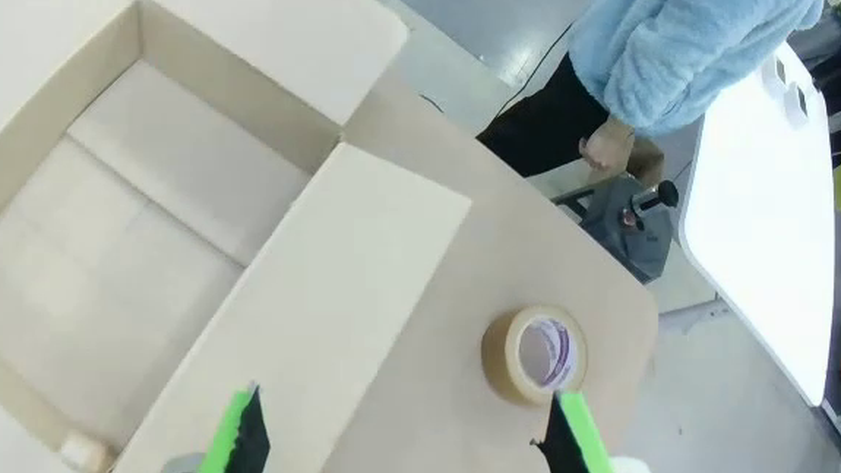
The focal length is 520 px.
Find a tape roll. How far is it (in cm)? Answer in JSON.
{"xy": [547, 358], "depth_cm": 58.1}
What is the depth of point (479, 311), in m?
0.57
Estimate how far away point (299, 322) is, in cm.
39.5
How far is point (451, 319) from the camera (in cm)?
55.4
